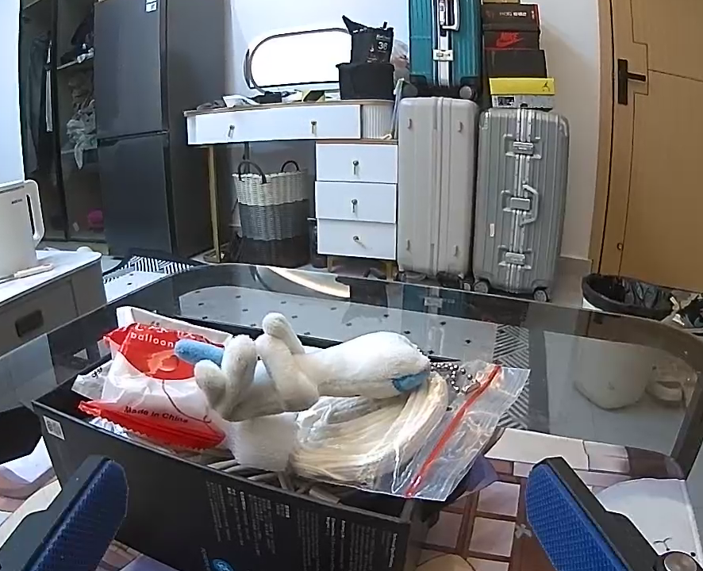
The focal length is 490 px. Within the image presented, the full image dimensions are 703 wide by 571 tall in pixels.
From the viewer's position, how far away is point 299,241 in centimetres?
220.8

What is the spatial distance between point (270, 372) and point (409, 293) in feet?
1.38

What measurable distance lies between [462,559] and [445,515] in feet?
0.11

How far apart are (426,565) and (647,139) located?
2.29m

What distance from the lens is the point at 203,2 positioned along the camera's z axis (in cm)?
214.3

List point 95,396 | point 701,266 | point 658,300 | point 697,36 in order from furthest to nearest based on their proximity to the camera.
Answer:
1. point 701,266
2. point 697,36
3. point 658,300
4. point 95,396

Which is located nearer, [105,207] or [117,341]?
[117,341]

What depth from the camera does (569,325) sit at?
0.51 meters

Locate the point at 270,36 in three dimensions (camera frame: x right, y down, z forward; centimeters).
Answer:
(-39.5, -127.3, 223.3)

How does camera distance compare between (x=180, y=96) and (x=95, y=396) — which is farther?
(x=180, y=96)

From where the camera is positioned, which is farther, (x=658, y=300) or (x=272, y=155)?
(x=272, y=155)

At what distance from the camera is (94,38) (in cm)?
208.9

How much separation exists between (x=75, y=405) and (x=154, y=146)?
2.22 metres

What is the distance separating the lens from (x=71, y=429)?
17.9 cm

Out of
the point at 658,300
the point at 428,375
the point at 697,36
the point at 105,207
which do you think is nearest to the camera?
the point at 428,375

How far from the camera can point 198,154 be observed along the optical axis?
2293mm

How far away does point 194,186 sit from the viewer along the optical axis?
2310mm

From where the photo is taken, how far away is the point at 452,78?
172.6 cm

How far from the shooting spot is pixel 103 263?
234.7cm

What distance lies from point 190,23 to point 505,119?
62.59 inches

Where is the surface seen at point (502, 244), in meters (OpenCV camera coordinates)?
(0.571, -0.160, 1.786)

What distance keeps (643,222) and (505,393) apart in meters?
2.27

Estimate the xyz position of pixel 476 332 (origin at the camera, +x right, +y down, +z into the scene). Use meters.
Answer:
(0.128, 0.047, 0.486)
